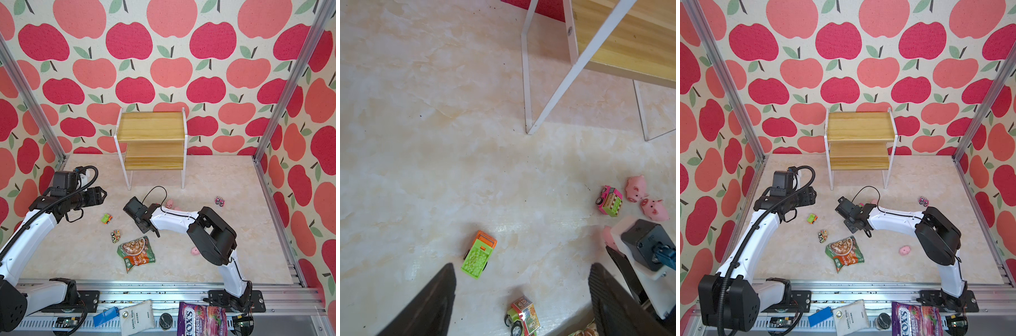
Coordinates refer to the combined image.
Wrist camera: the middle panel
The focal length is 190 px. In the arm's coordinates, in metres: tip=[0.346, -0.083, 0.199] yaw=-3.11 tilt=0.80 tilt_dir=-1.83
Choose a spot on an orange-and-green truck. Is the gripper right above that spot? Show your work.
Orange-and-green truck: pixel (478, 255)
Where the gripper would land: (485, 244)
Offset right in the picture ≈ -0.008 m
Offset up in the picture ≈ -0.013 m
Picture right, in the arm's axes = (cos(yaw), sin(yaw)) = (cos(-3.11), sin(-3.11)) = (-1.000, -0.032)
Picture up, in the arm's axes = (-sin(yaw), cos(yaw)) = (0.032, -1.000)
Move = offset right * picture right + offset up * picture up = -0.008 * (-1.000, -0.032) + (-0.013) * (0.032, -1.000) = (0.008, 0.013) m
Target = tip + move = (0.346, -0.083) + (0.008, 0.013) = (0.354, -0.070) m
Length of the move = sqrt(0.008^2 + 0.013^2) = 0.015 m
Lined up (within 0.02 m)? 0.015 < 0.02, so yes
